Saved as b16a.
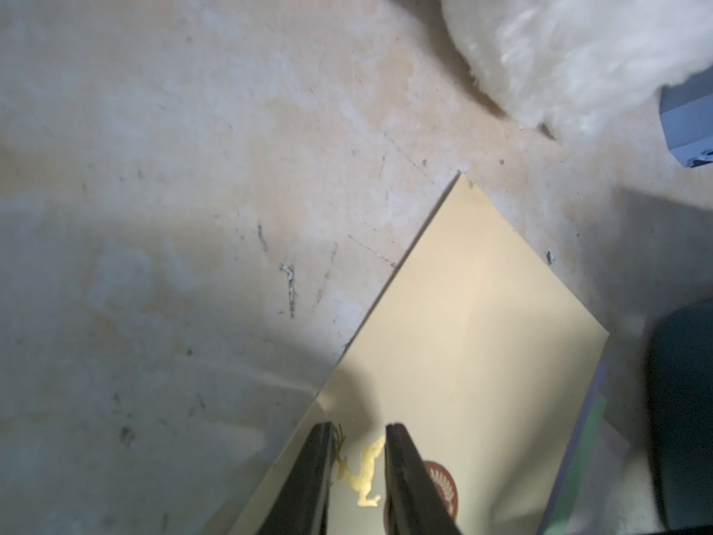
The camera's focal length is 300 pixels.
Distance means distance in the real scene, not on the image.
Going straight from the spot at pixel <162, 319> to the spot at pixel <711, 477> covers 10.0 in.
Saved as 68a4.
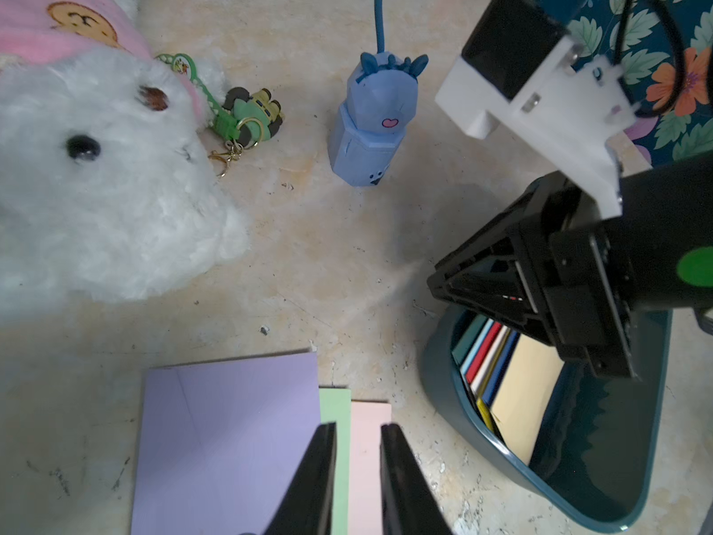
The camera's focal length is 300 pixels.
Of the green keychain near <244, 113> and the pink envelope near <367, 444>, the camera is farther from the green keychain.
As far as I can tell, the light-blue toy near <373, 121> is 9.3 in from the camera.
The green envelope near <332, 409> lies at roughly 8.6 in from the camera.
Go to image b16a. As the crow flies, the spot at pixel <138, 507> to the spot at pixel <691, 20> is 7.2 in.
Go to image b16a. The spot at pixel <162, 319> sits 3.3 in from the camera.
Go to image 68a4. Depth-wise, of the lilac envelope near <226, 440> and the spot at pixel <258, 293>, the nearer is the lilac envelope near <226, 440>.
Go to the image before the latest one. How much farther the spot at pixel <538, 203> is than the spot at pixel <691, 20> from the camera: 3.0 in.
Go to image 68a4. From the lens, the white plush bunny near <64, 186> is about 5.2 in away.
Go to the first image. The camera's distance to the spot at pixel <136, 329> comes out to 3.2 in.
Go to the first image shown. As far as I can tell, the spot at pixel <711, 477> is 5.7 in from the camera.
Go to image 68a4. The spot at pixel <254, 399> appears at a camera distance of 8.1 in.
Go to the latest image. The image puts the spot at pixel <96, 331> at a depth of 7.8 in.
